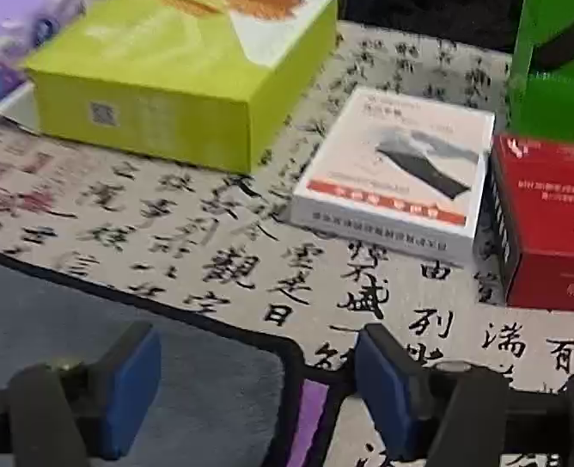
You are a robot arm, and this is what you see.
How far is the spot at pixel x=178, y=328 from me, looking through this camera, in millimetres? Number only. 272
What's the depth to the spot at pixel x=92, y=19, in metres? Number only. 0.437
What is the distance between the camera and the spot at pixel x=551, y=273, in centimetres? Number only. 28.4
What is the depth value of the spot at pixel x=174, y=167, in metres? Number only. 0.384
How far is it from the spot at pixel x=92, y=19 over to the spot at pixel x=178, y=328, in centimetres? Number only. 27.5
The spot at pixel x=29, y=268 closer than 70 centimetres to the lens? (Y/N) Y
